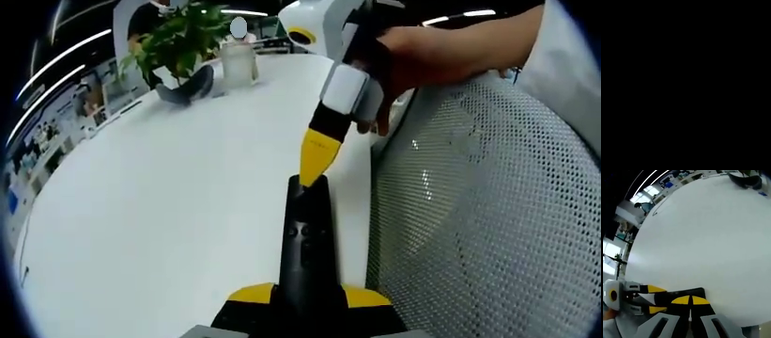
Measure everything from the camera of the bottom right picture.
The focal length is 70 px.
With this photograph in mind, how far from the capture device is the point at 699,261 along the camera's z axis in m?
0.156

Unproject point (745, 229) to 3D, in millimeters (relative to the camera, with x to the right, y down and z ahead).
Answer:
(127, -58, 120)

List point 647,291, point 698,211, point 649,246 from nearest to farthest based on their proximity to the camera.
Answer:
point 647,291
point 698,211
point 649,246

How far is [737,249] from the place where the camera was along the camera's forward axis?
0.389 feet

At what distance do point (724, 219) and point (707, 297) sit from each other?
187 millimetres

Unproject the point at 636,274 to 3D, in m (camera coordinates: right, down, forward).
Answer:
(-0.284, 0.108, 0.336)

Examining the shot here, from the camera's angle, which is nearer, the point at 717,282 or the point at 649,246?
the point at 717,282

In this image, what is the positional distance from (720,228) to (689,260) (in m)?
0.109

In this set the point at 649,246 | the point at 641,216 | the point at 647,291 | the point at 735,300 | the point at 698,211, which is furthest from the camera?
the point at 641,216

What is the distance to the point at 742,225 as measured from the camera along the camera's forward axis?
0.415 ft

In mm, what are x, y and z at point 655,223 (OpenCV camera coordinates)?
(-218, -214, 448)

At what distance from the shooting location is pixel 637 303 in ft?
0.426

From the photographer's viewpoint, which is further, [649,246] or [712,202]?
[649,246]

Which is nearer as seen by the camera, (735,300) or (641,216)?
(735,300)

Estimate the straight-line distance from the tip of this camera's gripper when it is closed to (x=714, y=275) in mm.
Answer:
44

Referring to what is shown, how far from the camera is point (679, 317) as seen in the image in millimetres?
48

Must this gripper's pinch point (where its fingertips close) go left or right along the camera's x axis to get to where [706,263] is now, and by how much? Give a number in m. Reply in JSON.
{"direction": "right", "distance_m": 0.023}

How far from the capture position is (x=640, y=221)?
2.303m

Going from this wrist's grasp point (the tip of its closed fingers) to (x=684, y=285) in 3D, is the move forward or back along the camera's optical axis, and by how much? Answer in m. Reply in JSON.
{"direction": "forward", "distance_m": 0.032}

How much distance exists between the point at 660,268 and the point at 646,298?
0.138m

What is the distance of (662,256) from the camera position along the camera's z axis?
24.1 cm

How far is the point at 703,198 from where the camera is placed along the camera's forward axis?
0.829ft

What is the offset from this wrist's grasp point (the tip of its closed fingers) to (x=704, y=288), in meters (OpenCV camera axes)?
(0.017, 0.000, 0.006)

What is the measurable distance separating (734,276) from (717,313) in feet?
0.248

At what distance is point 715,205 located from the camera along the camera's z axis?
0.641 ft

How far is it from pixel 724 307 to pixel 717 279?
0.179 ft

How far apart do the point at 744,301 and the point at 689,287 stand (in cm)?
11.6
